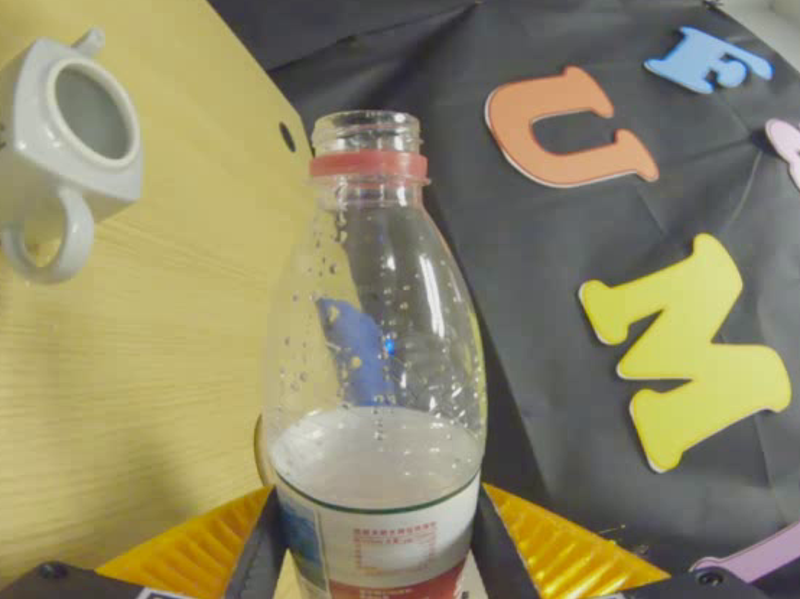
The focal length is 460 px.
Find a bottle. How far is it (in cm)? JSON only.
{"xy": [373, 399], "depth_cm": 9.9}
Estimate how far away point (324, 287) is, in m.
0.104
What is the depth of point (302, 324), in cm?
10.4
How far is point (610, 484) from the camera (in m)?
0.575
